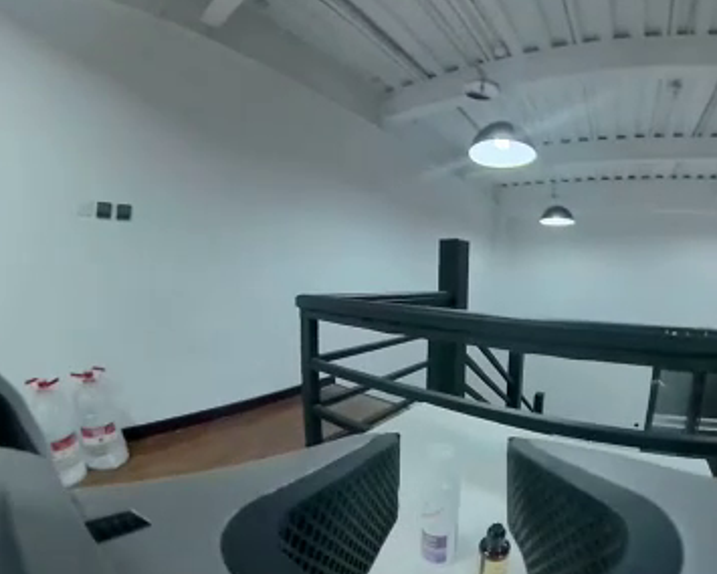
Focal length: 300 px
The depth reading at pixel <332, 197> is 279 centimetres.
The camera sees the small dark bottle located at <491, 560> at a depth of 20 centimetres.
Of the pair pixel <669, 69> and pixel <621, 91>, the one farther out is pixel <621, 91>.
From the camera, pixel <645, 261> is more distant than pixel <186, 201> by 151 centimetres.
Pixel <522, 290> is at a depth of 509 centimetres.
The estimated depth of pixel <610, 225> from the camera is 395 centimetres.
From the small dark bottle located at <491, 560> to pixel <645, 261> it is 566 centimetres.
